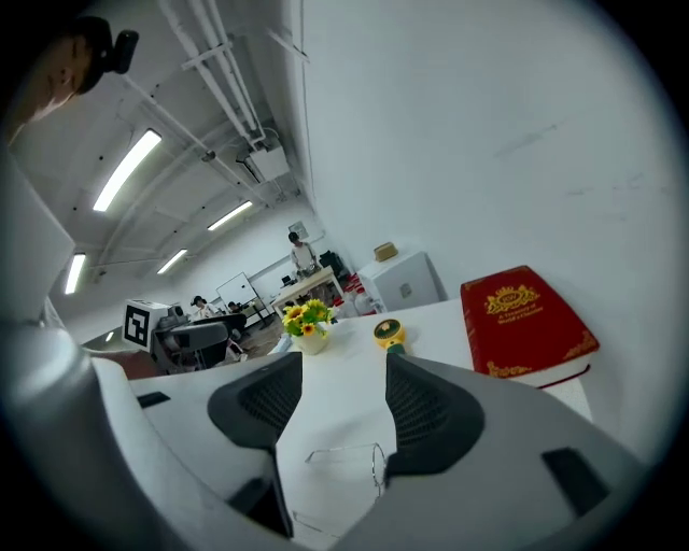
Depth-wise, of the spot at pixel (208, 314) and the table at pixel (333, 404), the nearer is the table at pixel (333, 404).
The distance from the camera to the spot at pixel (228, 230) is four hundred fifty-one centimetres.
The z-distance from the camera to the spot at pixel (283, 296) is two hundred forty-four centimetres.
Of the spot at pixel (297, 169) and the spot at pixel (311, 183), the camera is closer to the spot at pixel (311, 183).
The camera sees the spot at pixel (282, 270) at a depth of four hundred eighty-eight centimetres.
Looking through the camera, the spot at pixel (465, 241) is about forty-six centimetres away.
